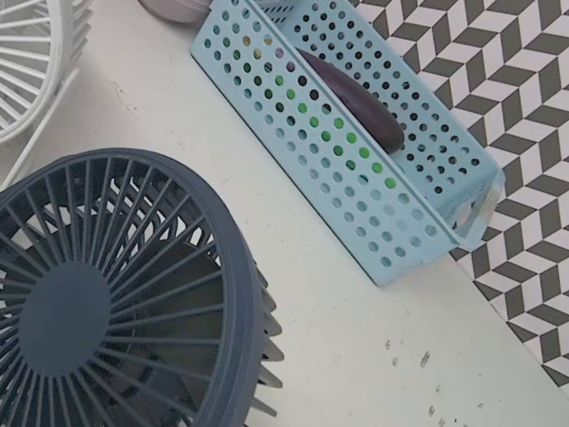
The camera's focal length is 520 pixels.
Which is closer to where the photo was taken from, the dark blue fan at (93, 341) or pixel (401, 124)?
dark blue fan at (93, 341)

Which is closer to where the photo was taken from, pixel (411, 408) or pixel (300, 41)?
pixel (411, 408)

Which is closer to where the photo was taken from, pixel (312, 282) or pixel (17, 358)?
pixel (17, 358)

Which is closer to where the photo was taken from, pixel (318, 372) or pixel (181, 174)?
pixel (181, 174)

